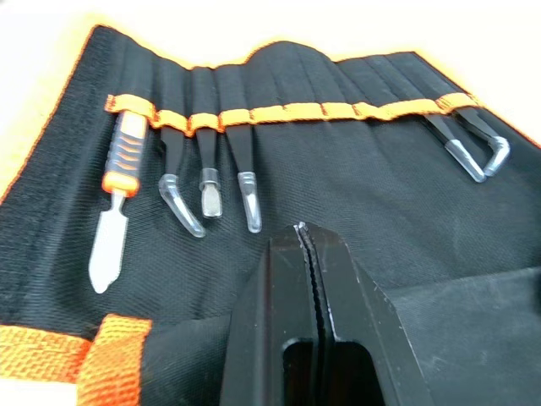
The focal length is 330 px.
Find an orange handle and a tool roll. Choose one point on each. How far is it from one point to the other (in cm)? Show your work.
Orange handle: pixel (122, 165), depth ≈ 11.2 cm
Tool roll: pixel (350, 161), depth ≈ 12.7 cm
Difference across the image ≈ 8.1 cm
Depth difference = 12.7 − 11.2 = 1.5 cm
Distance = √(difference across the image² + depth difference²) = √(8.1² + 1.5²) = 8.2 cm
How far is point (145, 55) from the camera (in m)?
0.16
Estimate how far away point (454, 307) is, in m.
0.09
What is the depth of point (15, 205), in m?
0.09
